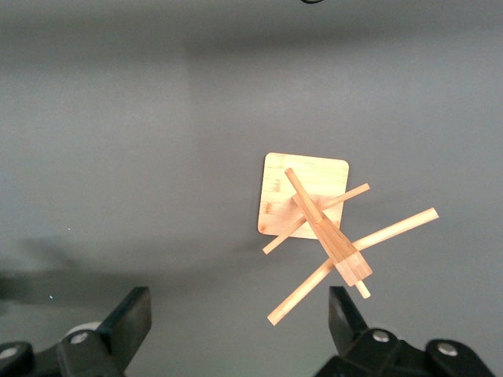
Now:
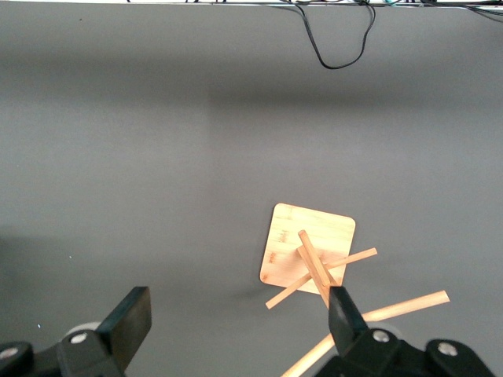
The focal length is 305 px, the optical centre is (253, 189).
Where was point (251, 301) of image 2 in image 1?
[252, 252]
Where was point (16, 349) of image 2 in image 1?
on the gripper
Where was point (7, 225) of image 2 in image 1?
[1, 205]
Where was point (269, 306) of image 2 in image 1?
[266, 251]
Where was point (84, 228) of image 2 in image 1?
[78, 200]
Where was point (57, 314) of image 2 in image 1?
[66, 285]
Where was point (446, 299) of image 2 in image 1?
[436, 216]
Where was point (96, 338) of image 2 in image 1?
on the gripper
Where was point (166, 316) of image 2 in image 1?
[171, 276]
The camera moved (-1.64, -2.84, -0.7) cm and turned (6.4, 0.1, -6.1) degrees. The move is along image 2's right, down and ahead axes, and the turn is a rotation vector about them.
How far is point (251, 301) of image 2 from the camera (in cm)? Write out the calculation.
Match in image 1: (252, 252)
Lens distortion: small
Without the rotation = (252, 252) rotated by (-6.4, -0.1, 6.1) degrees = (243, 288)
Parallax in y = 288 - 301 = -13 px
Pixels from centre = 288 - 189 = 99 px
Depth = (focal length * move down - pixels from centre * move ahead) / parallax = (305 * (-2.84) - 99 * (-0.7)) / (-13) = (-866.2 - (-69.3)) / (-13) = -796.9 / (-13) = 61.3 cm
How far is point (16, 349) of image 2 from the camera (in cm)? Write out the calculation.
Match in image 1: it moves with the camera, so can't triangulate
Depth ~ 9.9 cm
